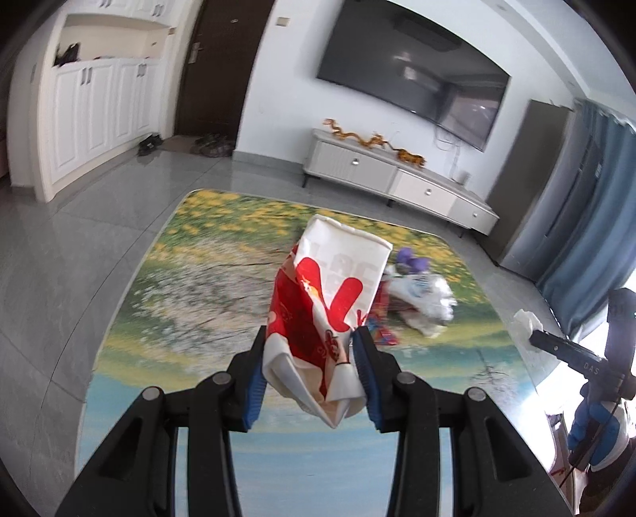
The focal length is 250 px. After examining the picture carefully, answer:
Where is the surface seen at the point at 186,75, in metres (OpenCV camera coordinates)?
(-1.354, -2.032, 1.705)

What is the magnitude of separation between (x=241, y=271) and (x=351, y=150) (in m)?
1.517

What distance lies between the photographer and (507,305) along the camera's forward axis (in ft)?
4.504

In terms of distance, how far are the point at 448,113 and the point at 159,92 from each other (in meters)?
2.704

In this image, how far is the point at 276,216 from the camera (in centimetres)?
41.1

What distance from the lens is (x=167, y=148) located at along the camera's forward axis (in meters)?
1.775

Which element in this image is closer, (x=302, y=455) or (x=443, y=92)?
(x=302, y=455)

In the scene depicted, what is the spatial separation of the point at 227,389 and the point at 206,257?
251 millimetres

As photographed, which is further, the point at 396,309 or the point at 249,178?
the point at 249,178

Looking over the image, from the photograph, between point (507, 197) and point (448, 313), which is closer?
point (448, 313)

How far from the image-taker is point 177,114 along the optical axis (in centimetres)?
198.0

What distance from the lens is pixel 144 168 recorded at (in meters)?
1.415

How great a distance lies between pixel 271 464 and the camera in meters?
0.141

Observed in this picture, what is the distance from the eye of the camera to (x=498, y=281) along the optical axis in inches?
62.99

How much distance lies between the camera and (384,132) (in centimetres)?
166.1

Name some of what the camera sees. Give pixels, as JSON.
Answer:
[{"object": "wall TV", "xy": [413, 67]}, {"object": "crushed red-and-white paper cup", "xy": [329, 302]}]

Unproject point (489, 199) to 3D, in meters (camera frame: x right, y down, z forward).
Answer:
(1.781, -0.696, 1.959)

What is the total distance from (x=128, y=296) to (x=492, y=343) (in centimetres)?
51.2
